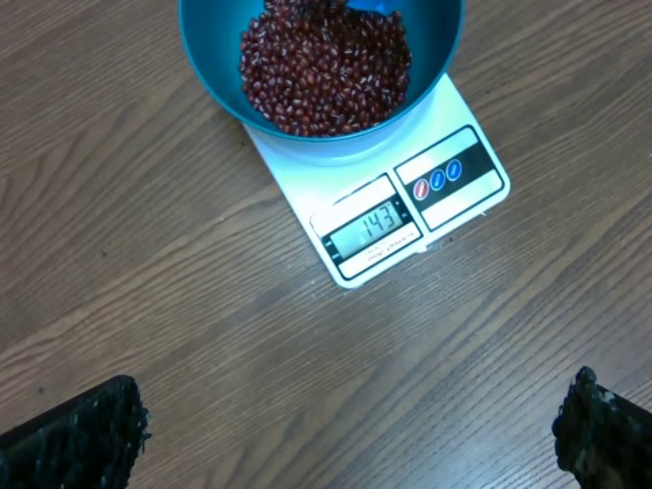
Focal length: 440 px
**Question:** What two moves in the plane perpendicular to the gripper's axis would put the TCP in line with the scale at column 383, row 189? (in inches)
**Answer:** 0.7 in to the right; 1.4 in down

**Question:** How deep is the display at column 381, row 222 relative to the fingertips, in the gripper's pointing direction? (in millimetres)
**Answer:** 236 mm

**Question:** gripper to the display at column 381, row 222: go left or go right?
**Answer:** right

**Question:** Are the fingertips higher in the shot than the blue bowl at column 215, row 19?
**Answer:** no

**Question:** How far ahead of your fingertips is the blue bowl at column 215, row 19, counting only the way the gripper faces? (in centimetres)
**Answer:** 25.3 cm

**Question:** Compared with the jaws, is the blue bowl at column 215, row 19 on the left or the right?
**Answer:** left

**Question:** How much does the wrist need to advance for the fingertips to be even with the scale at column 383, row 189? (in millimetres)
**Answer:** 246 mm

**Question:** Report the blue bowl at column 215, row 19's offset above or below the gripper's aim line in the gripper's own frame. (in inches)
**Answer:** 3.1 in up

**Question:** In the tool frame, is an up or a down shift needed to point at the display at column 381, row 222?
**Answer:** down

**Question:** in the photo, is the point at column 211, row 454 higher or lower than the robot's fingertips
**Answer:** lower

